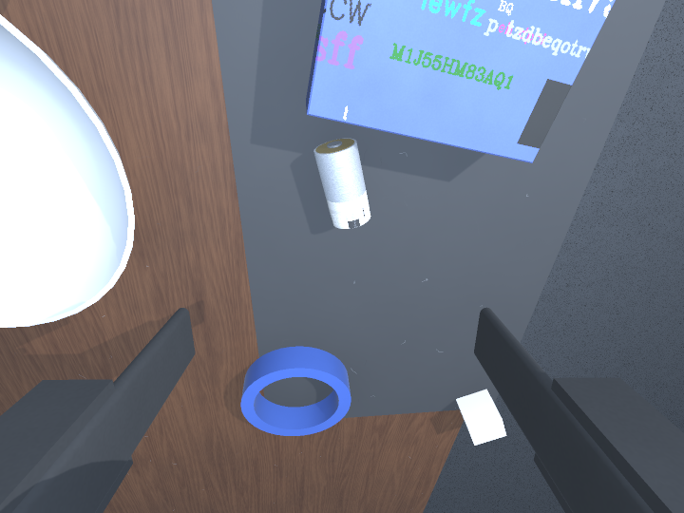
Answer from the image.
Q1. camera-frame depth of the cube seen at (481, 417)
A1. 357 mm.

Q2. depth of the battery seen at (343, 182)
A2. 210 mm.

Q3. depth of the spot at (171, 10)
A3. 180 mm.

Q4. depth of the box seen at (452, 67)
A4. 169 mm.

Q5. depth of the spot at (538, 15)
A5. 161 mm.

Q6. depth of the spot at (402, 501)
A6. 500 mm.

